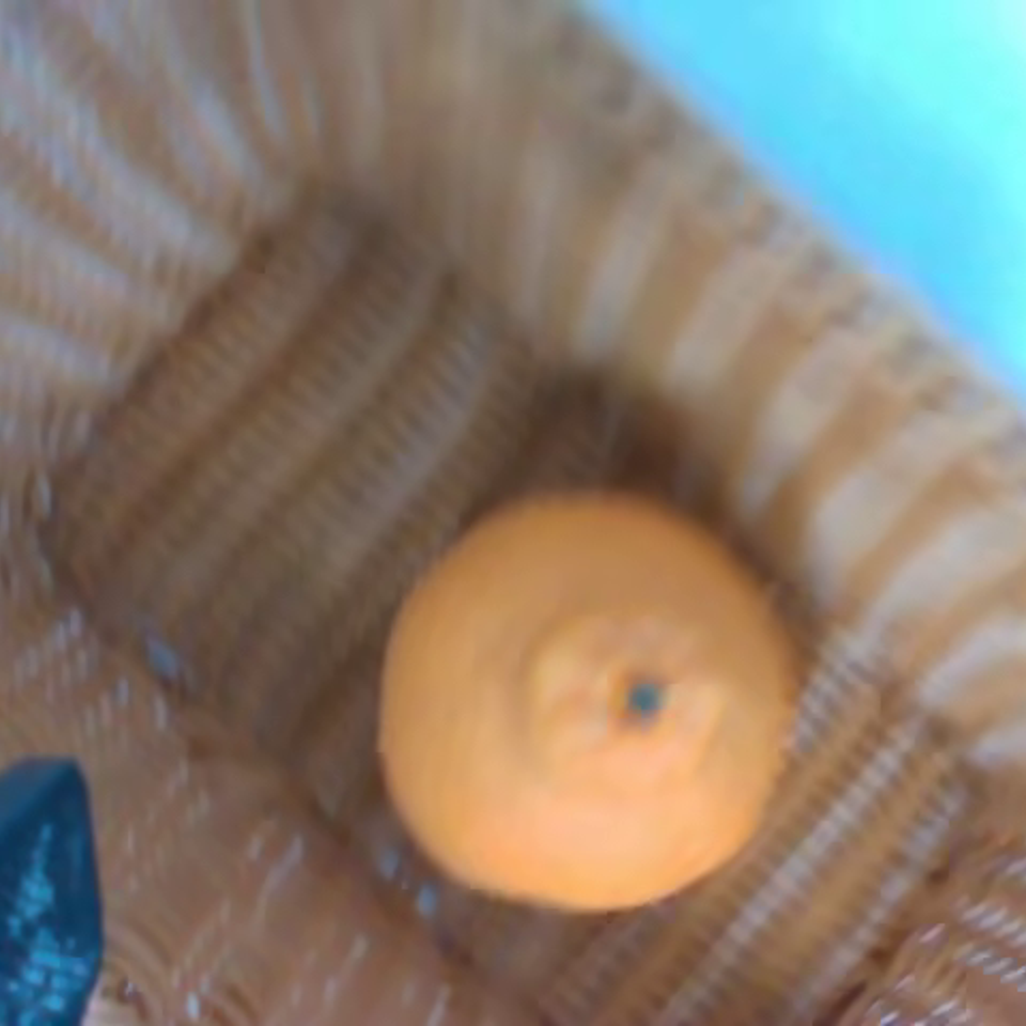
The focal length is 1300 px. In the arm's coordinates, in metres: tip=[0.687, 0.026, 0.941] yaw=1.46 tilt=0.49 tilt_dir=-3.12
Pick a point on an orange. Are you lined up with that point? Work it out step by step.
Orange: at (593, 695)
Going straight down, the gripper lands at: (578, 729)
Offset right in the picture: about 0.002 m
Offset up in the picture: about 0.006 m
Picture right, in the arm's axes = (cos(yaw), sin(yaw)) = (cos(1.46), sin(1.46)) = (0.111, 0.994)
Picture up, in the arm's axes = (-sin(yaw), cos(yaw)) = (-0.994, 0.111)
Move = offset right * picture right + offset up * picture up = 0.002 * (0.111, 0.994) + 0.006 * (-0.994, 0.111) = (-0.006, 0.003) m
New position = tip + move = (0.687, 0.026) + (-0.006, 0.003) = (0.681, 0.029) m
Length of the move = sqrt((-0.006)^2 + 0.003^2) = 0.007 m
Lined up (within 0.02 m)? 0.007 < 0.02, so yes
